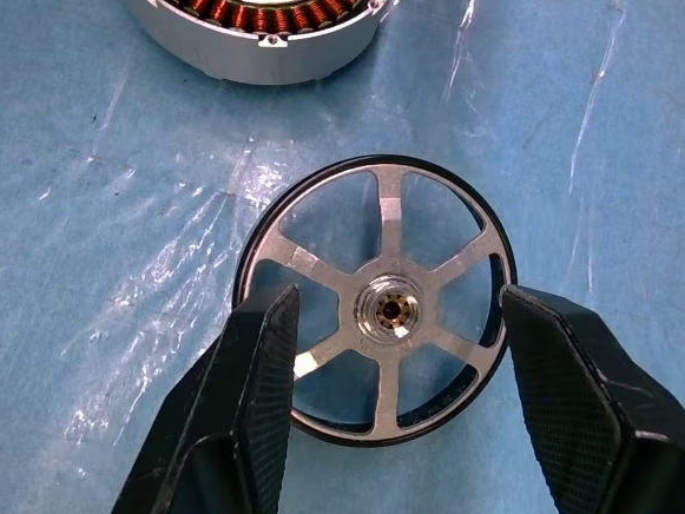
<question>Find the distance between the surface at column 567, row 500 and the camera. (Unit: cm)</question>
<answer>7.2 centimeters or so.</answer>
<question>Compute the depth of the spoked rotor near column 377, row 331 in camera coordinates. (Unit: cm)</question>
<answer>Its depth is about 12.8 centimeters.</answer>
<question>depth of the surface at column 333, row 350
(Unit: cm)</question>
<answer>12.8 centimeters or so.</answer>
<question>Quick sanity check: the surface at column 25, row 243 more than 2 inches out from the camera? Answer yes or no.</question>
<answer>yes</answer>
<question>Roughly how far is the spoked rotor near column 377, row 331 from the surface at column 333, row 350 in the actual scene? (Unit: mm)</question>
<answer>Around 13 millimeters.</answer>
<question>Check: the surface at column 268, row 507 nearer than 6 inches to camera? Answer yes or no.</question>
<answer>yes</answer>
